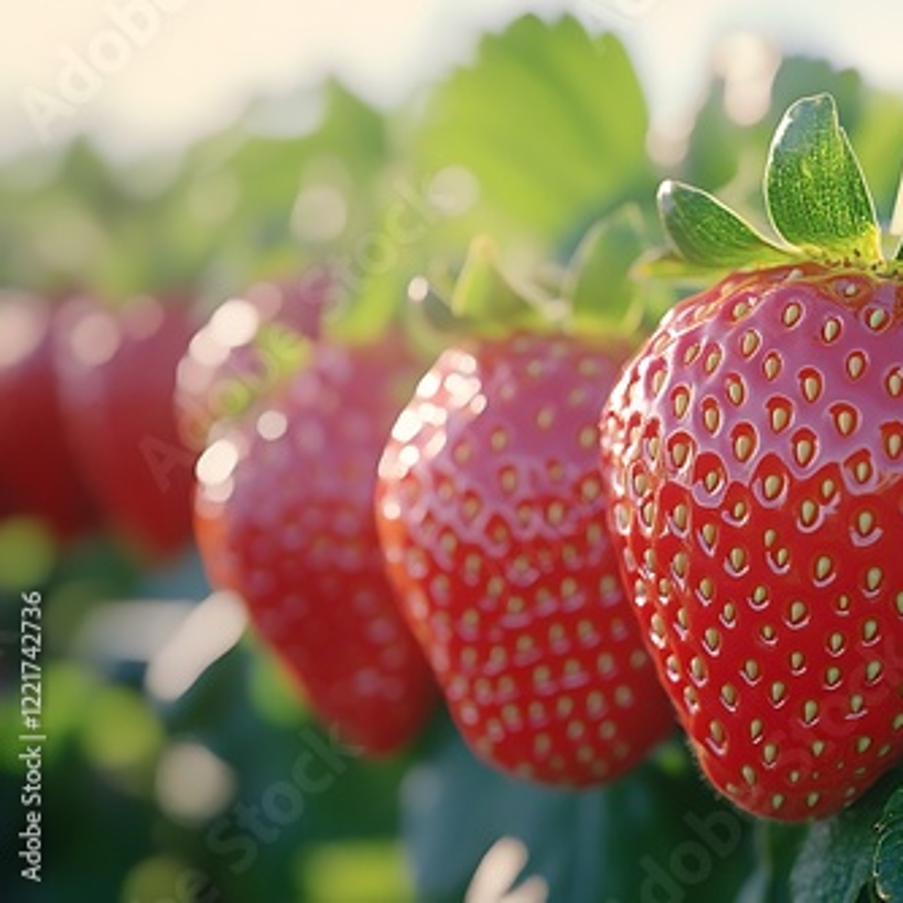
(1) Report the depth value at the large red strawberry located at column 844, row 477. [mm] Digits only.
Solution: 202
